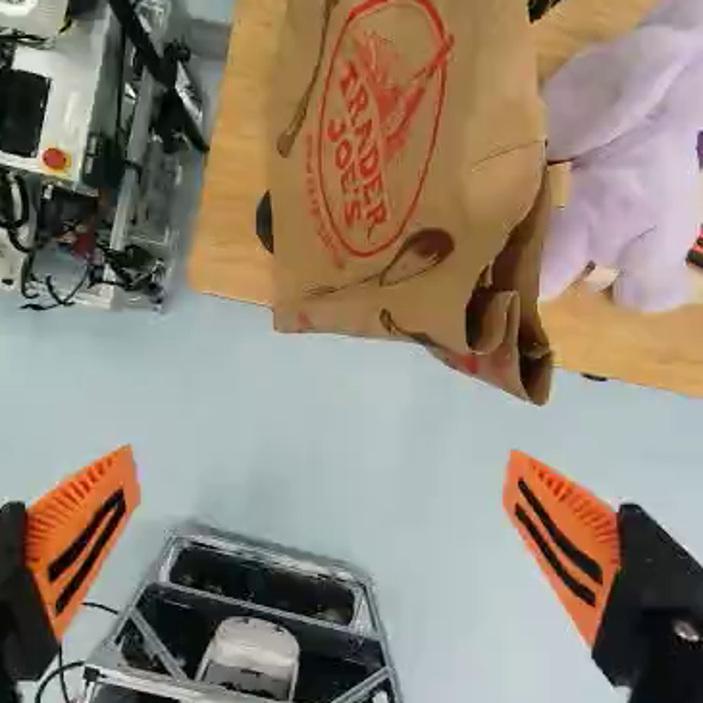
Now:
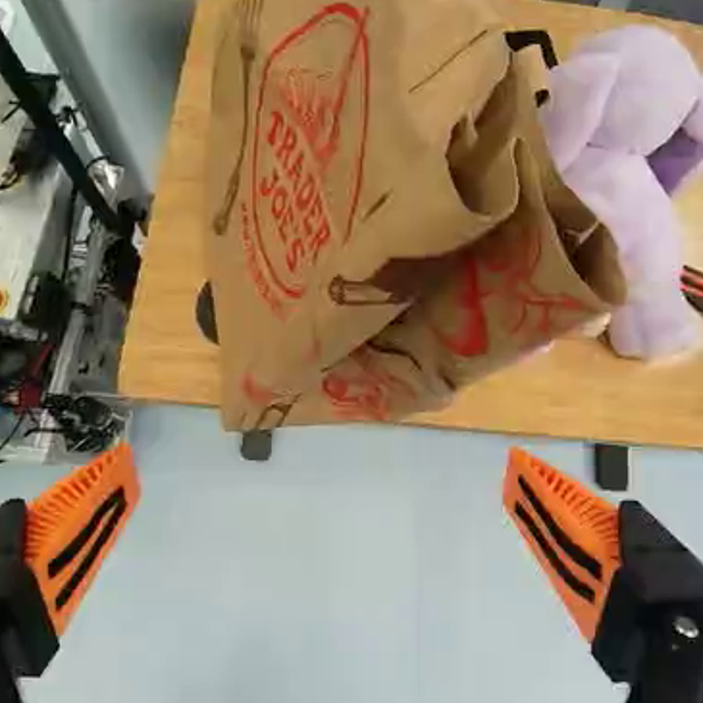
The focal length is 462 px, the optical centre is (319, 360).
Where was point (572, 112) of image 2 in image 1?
[639, 82]
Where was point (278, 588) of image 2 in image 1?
[292, 420]
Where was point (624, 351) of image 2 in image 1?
[621, 305]
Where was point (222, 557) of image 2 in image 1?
[248, 391]
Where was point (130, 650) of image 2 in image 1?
[171, 450]
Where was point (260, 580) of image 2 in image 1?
[278, 412]
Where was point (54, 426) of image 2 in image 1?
[116, 280]
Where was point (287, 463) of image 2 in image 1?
hidden
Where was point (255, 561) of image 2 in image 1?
[275, 397]
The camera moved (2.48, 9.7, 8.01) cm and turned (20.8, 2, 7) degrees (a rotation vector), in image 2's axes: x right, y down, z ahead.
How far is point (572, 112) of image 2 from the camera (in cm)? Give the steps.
Match in image 1: (639, 82)
Lens distortion: small
Without the rotation = (639, 82) rotated by (-20.8, -2, -7) degrees = (553, 251)
Parallax in y = 251 - 112 = 139 px
Pixels from centre = 251 - 360 = -109 px
Depth = (focal length * move down - pixels from centre * move ahead) / parallax = (462 * 9.7 - (-109) * 8.01) / 139 = (4481.4 - (-873.09)) / 139 = 5354.49 / 139 = 38.5 cm
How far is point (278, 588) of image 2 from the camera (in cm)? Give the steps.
Match in image 1: (292, 420)
Lens distortion: small
Without the rotation = (292, 420) rotated by (-20.8, -2, -7) degrees = (291, 612)
Parallax in y = 612 - 588 = 24 px
Pixels from centre = 612 - 360 = 252 px
Depth = (focal length * move down - pixels from centre * move ahead) / parallax = (462 * 9.7 - 252 * 8.01) / 24 = (4481.4 - 2018.52) / 24 = 2462.88 / 24 = 102.6 cm
